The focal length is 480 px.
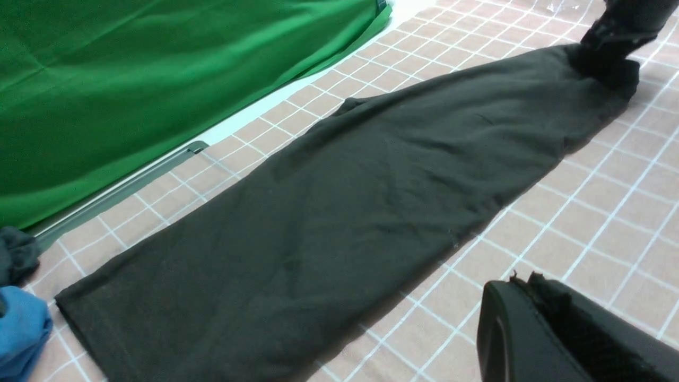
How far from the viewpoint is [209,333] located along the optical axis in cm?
40.6

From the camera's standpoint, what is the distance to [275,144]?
606 mm

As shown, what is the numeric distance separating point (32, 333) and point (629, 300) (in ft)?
1.65

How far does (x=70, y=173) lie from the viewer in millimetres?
556

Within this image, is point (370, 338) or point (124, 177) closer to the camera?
point (370, 338)

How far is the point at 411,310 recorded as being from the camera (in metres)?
0.41

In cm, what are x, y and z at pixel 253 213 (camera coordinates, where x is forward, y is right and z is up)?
(50.2, -9.1, -1.7)

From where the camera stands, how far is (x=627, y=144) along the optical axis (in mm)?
521

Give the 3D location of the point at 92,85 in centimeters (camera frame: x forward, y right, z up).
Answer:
(53.1, -27.3, 12.3)

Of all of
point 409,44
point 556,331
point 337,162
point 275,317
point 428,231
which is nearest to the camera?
point 556,331

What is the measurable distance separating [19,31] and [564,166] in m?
0.56

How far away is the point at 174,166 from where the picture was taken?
0.60 metres

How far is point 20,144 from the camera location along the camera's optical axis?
0.51 meters

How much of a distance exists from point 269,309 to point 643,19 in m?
0.49

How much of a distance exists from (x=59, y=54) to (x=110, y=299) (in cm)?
25.7

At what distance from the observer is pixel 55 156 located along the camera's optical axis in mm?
536

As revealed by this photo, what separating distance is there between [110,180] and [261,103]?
0.22m

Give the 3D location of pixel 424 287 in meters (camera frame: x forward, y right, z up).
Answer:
(0.427, 0.074, -0.081)

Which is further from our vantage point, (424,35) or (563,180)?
(424,35)

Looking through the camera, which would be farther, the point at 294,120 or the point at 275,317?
the point at 294,120

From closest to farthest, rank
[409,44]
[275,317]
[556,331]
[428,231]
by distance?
[556,331], [275,317], [428,231], [409,44]

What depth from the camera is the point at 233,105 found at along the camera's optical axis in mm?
667

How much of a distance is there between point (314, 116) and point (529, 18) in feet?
1.26
